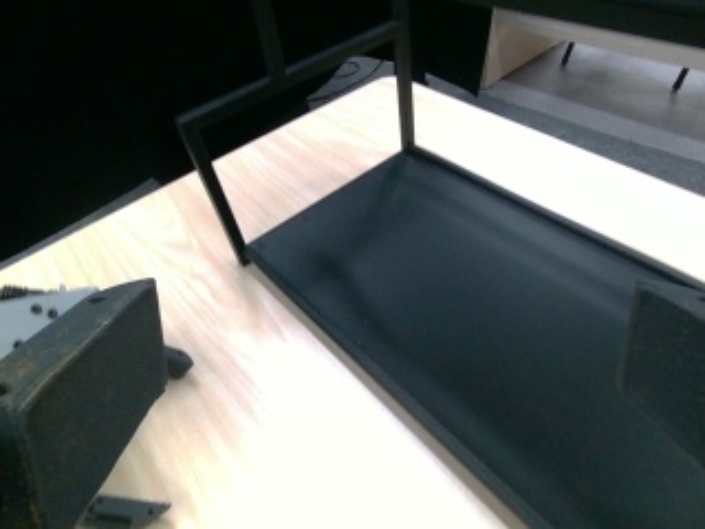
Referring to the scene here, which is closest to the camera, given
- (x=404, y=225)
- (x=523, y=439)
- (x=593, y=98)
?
(x=523, y=439)

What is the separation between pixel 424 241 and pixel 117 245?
0.899ft

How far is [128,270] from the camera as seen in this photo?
40.4cm

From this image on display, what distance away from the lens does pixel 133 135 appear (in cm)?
123.6

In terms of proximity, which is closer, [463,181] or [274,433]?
[274,433]

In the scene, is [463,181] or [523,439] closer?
[523,439]

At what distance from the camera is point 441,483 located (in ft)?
0.829

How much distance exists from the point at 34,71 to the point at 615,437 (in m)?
1.258

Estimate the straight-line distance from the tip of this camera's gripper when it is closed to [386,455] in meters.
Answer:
0.184

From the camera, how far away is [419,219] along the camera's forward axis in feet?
1.274

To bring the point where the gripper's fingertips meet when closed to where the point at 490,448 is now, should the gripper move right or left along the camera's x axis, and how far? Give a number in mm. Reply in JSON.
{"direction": "right", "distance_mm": 66}

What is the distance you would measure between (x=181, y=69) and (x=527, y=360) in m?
1.226

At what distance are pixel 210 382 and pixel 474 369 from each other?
0.559 feet

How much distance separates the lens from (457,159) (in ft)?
1.481

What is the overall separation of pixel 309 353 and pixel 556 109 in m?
1.697

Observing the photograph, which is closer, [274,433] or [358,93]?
[274,433]

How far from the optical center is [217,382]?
1.031ft

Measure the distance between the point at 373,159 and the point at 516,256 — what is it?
0.606 feet

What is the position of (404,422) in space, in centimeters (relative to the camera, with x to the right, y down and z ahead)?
(3.0, 9.2, 27.9)

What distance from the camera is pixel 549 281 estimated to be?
0.327 m

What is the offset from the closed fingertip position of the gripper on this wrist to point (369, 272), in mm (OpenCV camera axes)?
(5, -3, 242)

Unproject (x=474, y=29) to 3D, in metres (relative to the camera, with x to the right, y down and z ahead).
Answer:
(0.335, -0.641, 1.307)

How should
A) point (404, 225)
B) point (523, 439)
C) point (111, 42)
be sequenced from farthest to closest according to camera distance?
point (111, 42) → point (404, 225) → point (523, 439)

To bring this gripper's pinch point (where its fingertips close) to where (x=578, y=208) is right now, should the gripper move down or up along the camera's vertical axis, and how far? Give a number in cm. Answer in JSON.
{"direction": "up", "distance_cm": 5.4}

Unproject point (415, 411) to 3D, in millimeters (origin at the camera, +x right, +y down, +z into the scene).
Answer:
(36, 83, 271)

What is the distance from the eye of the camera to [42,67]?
1042 millimetres

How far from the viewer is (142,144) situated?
125.8 centimetres
